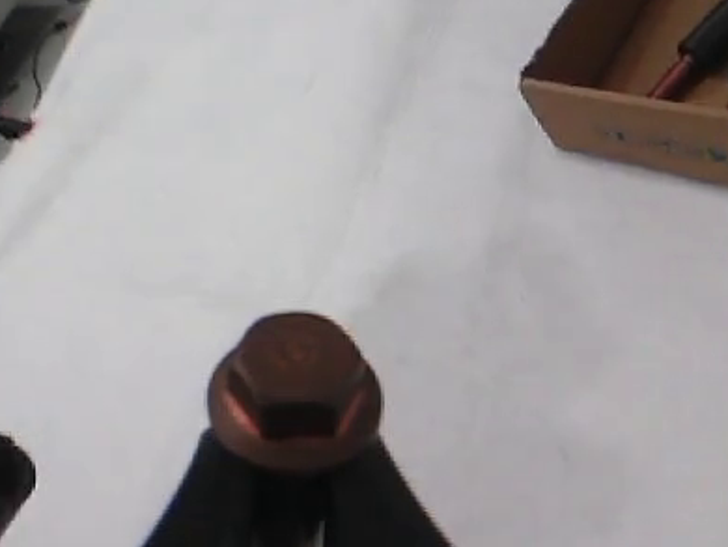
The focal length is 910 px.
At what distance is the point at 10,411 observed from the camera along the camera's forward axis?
1.920ft

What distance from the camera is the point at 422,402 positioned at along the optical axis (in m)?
0.43

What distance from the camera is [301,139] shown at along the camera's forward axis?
1.879 ft

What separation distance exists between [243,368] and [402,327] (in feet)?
1.20

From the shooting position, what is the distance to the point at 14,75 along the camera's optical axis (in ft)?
8.15

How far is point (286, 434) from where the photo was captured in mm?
97

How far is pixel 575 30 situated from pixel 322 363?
38.1 cm

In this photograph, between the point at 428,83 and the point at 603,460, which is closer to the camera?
the point at 603,460

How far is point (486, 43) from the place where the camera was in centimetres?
52.8

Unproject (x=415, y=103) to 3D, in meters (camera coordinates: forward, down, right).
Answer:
(0.534, -0.100, 0.030)

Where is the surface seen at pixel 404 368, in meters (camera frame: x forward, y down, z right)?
(0.447, 0.046, 0.019)

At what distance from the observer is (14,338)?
622mm

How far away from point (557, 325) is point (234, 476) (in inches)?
13.13

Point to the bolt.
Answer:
(294,389)

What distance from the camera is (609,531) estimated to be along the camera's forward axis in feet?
1.20

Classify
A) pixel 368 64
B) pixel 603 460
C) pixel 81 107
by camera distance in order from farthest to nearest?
pixel 81 107
pixel 368 64
pixel 603 460

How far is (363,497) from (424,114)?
446mm

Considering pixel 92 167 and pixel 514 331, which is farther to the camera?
pixel 92 167
